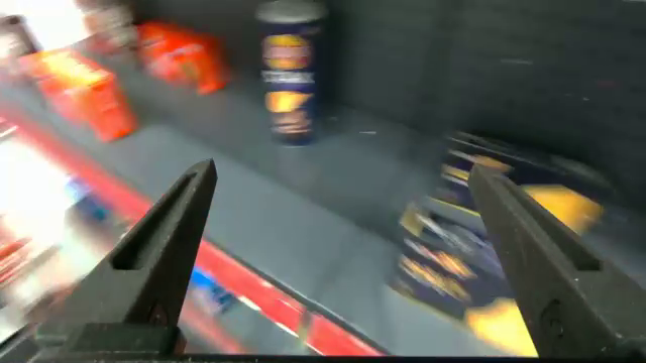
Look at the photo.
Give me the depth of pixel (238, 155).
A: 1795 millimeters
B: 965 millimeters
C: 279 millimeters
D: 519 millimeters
D: 519 millimeters
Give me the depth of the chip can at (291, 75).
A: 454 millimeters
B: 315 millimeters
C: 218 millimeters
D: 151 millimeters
A: 454 millimeters
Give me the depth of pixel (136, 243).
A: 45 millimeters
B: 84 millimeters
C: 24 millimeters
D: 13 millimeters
B: 84 millimeters
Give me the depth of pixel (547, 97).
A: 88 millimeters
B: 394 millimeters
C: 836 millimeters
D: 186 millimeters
B: 394 millimeters
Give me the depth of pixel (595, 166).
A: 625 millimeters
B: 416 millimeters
B: 416 millimeters
